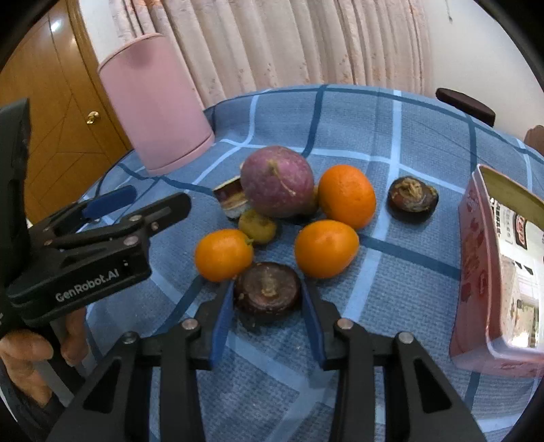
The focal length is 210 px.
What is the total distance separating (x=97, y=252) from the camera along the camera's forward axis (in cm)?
6.8

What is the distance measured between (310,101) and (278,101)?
5.1cm

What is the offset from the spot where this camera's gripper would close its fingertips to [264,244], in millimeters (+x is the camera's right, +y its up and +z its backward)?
(-2, 28, -28)

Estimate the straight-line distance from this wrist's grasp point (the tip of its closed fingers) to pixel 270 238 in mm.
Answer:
38

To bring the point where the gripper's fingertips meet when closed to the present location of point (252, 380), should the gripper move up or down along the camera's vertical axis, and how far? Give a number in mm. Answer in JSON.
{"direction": "down", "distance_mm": 46}

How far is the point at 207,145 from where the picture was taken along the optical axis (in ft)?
1.025

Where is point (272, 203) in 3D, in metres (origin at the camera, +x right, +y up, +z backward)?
(0.004, 0.018, -0.125)

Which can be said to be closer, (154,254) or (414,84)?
(154,254)

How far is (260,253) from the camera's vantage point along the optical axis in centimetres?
15.4

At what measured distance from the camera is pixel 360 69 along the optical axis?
906mm

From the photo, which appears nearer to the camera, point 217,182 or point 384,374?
point 384,374

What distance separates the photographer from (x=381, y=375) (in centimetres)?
7.9

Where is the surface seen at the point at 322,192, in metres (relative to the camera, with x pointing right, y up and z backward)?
(0.039, 0.027, -0.137)

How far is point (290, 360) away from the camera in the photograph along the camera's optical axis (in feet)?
0.324

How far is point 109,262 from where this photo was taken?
2.71 inches

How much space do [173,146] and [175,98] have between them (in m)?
0.076

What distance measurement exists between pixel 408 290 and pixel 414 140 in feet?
0.568

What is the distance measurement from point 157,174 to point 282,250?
26.2cm

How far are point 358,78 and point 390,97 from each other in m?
1.193

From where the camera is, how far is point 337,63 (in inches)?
33.61

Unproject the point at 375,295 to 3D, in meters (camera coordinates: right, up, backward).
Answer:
(0.067, -0.038, -0.110)

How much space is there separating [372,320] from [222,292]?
8.6 centimetres

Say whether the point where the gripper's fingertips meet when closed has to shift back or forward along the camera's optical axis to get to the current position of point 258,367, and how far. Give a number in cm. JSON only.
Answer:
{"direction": "back", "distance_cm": 3.0}

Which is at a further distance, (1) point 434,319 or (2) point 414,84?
(2) point 414,84

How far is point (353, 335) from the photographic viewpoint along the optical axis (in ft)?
0.223

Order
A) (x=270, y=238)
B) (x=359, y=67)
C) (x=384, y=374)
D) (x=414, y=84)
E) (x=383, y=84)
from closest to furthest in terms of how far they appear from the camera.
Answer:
(x=384, y=374) → (x=270, y=238) → (x=359, y=67) → (x=383, y=84) → (x=414, y=84)

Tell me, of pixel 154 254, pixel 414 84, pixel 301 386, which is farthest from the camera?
pixel 414 84
